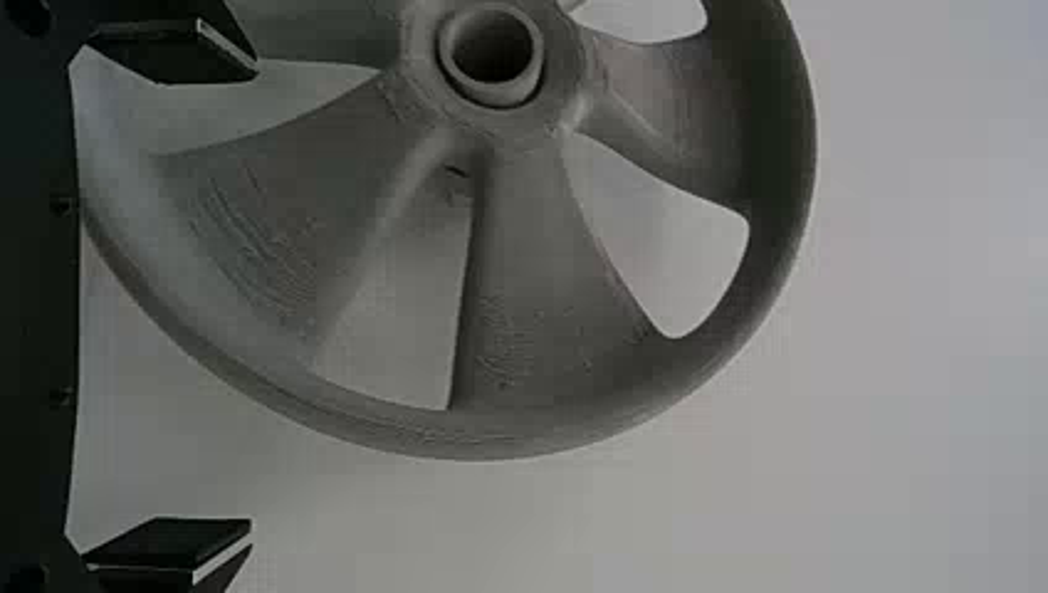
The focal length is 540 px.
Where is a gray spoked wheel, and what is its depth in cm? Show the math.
Location: (238, 253)
Edges: (92, 229), (802, 229)
Size in the image = 802 − 92 = 710 px
Actual size ≈ 25.3 cm
Depth = focal length × actual size / size in the image = 540 × 25.3 / 710 = 19.2 cm
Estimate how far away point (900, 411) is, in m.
0.312
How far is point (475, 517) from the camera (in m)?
0.272
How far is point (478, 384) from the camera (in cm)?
19.6
